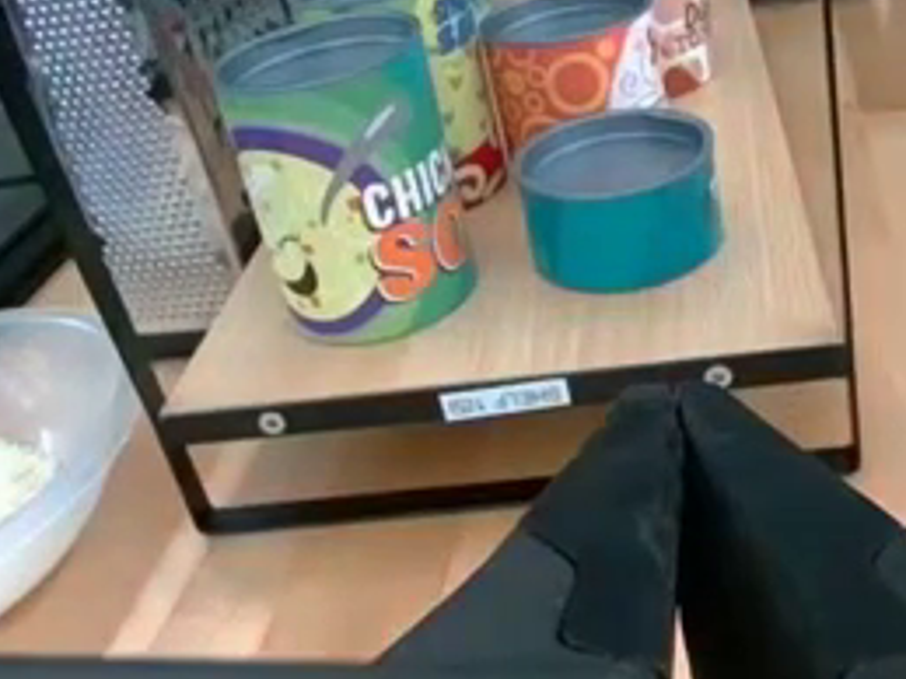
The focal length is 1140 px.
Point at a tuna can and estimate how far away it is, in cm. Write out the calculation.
Pixel: (568, 40)
Edge pixels: (491, 83), (645, 35)
Size in the image = √((645 - 491)² + (83 - 35)²) = 161 px
True size ≈ 5.8 cm
Depth = focal length × true size / size in the image = 1140 × 5.8 / 161 = 41.1 cm
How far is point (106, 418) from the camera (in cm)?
35.9
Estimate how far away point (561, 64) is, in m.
0.39
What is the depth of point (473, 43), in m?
0.40
